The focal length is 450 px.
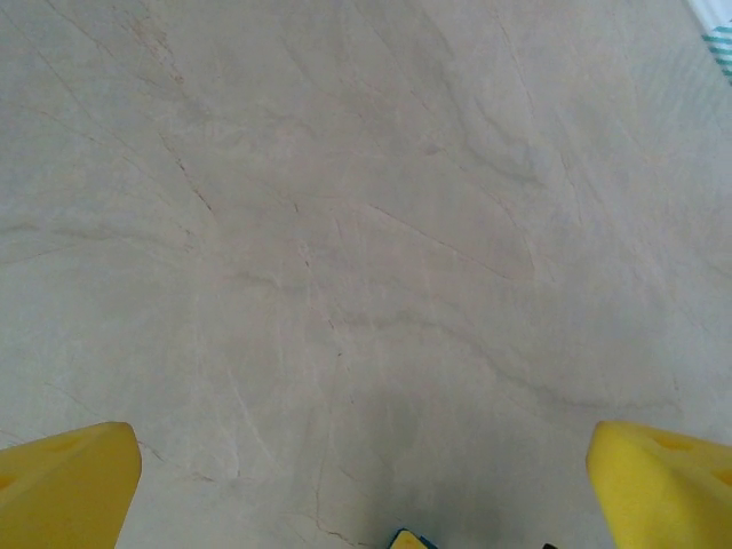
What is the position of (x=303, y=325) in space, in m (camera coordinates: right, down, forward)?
(-0.027, 0.024, 0.218)

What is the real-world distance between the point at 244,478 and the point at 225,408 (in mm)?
33

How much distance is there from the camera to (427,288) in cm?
24.8

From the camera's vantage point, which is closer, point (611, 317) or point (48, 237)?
point (48, 237)

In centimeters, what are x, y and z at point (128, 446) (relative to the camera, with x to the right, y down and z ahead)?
(-4.7, 3.5, 9.1)

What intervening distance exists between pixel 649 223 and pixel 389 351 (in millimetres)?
236

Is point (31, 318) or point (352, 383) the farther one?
point (352, 383)

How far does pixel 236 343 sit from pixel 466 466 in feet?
0.480

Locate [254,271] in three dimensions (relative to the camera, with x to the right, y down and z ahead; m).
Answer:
(-0.049, -0.002, 0.210)

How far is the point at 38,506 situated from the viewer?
0.225 feet

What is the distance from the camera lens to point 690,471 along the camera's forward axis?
69 millimetres

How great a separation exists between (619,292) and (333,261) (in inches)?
8.47

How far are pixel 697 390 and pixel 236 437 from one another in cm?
34.7

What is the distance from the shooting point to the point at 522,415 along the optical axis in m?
0.270

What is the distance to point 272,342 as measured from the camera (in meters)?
0.211

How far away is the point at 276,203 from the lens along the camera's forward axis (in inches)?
8.51

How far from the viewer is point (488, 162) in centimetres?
27.2

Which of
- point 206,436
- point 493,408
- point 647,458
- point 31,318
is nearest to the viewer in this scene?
point 647,458

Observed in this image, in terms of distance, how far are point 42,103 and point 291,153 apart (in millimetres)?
103

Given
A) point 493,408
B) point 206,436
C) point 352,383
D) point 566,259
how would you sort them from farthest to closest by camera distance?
point 566,259 > point 493,408 > point 352,383 > point 206,436

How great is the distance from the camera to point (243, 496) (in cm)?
20.1

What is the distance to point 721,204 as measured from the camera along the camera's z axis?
373 mm
